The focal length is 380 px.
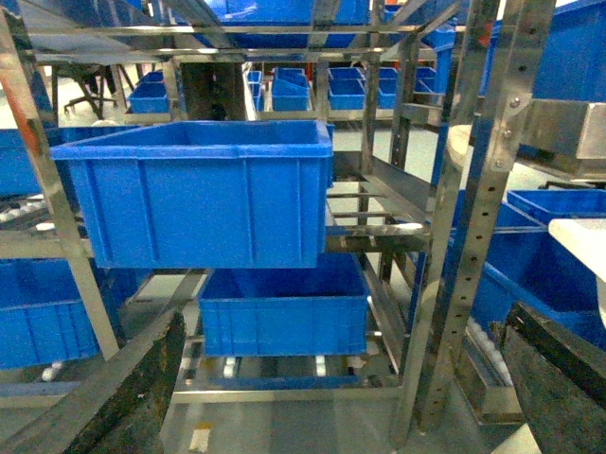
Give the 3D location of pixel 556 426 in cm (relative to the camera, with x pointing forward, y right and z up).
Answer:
(8.4, 5.4, -4.2)

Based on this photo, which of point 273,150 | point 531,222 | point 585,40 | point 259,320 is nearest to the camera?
point 273,150

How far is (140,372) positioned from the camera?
0.076m

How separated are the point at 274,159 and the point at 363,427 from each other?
2.978ft

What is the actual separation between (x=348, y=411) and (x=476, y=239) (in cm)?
68.1

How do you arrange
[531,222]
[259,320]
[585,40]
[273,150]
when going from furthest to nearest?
[531,222]
[259,320]
[585,40]
[273,150]

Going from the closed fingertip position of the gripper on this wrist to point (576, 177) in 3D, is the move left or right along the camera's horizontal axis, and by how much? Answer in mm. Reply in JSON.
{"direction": "right", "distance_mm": 363}

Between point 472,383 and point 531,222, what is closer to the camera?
point 472,383

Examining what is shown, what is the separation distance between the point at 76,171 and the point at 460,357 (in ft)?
2.804

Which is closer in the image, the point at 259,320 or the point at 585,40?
the point at 585,40

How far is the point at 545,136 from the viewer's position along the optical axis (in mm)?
575

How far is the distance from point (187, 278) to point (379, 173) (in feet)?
2.450

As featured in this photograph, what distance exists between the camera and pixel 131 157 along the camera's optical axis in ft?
1.526

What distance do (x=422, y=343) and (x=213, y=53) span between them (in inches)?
36.48

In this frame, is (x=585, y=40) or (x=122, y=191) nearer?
(x=122, y=191)

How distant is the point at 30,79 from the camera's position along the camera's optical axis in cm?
56.1

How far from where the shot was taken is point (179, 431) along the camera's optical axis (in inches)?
42.15

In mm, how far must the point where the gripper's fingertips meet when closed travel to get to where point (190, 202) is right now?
437

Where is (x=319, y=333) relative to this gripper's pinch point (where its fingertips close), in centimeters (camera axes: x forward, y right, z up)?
(85.9, 1.0, -21.9)

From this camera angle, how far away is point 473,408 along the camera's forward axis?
2.746ft

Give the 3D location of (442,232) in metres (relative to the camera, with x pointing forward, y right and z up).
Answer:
(0.694, 0.236, 0.009)

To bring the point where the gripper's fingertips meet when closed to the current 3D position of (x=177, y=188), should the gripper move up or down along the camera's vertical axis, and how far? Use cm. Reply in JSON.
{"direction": "up", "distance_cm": 8.5}

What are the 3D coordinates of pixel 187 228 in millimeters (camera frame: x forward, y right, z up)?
(514, -166, 12)

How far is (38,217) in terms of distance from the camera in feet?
2.876

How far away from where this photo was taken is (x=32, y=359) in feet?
3.049

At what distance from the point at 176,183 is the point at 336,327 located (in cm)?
60.0

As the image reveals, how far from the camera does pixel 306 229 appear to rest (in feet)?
1.691
